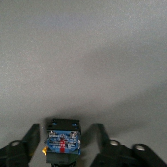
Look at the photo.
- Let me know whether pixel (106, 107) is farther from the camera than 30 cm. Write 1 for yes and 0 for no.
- 0
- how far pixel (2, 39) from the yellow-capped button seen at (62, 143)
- 13.1 cm
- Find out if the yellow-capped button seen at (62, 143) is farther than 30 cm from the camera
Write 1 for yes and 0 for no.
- 0
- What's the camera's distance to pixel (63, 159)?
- 13.5 cm
